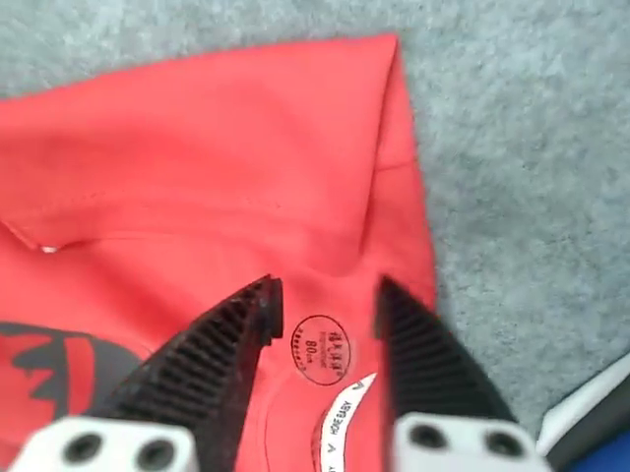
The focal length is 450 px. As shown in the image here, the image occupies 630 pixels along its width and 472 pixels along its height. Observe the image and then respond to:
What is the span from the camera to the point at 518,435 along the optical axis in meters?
0.075

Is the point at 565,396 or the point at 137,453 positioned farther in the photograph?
the point at 565,396

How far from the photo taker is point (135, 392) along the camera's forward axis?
0.281 feet

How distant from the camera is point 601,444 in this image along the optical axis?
14.7cm

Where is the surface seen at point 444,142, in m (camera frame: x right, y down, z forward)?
(0.040, -0.026, 0.133)

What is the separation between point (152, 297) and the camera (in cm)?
15.0

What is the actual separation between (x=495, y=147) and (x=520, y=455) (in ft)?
0.292

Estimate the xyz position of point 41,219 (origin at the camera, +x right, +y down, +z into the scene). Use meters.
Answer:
(-0.085, -0.003, 0.143)

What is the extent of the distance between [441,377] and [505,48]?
8.8 cm

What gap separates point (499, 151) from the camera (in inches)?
5.27

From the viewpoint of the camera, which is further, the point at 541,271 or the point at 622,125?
the point at 541,271

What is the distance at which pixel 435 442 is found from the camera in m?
0.075

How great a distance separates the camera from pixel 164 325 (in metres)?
0.151

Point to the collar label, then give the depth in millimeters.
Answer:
(321, 361), 168 millimeters

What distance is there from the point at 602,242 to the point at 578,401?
0.228 ft

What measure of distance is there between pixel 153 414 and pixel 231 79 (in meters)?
0.087

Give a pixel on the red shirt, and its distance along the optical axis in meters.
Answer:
[196,148], 0.129 meters

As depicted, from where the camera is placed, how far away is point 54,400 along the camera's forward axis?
166mm

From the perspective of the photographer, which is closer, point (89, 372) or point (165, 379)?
point (165, 379)
